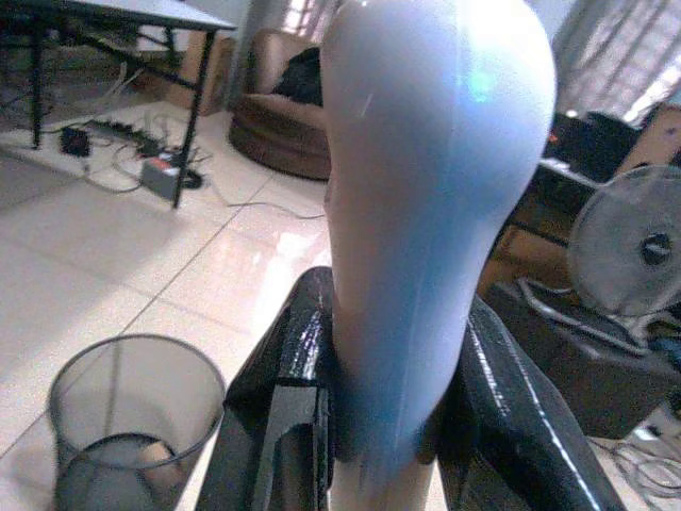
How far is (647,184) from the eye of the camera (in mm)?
1096

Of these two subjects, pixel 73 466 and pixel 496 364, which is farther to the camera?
pixel 73 466

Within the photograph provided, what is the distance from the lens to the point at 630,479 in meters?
1.18

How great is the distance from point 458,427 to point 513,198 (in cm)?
3.3

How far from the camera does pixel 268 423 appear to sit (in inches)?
2.16

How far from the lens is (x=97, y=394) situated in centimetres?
68.9

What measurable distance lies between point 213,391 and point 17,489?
1.096 feet

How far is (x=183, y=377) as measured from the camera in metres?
0.70

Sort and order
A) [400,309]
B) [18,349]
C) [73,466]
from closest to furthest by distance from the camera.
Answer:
[400,309]
[73,466]
[18,349]

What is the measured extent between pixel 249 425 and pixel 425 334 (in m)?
0.03

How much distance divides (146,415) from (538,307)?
3.276ft

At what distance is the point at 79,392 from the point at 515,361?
0.75m

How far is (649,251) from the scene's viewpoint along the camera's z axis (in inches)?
44.74

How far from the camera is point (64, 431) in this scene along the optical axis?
25.42 inches

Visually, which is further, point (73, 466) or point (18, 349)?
point (18, 349)

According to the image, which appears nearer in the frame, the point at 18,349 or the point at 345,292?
the point at 345,292

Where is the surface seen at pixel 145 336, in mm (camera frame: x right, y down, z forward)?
(-309, 128, 675)

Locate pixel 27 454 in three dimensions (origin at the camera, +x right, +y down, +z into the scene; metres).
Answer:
(-0.514, 0.324, 0.707)

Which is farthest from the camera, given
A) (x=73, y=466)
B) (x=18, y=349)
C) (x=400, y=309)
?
(x=18, y=349)

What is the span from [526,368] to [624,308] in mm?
1360

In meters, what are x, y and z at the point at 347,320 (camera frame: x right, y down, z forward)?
(0.000, 0.009, 0.062)

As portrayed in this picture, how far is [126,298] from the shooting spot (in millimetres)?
1049

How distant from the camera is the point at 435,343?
0.06 meters
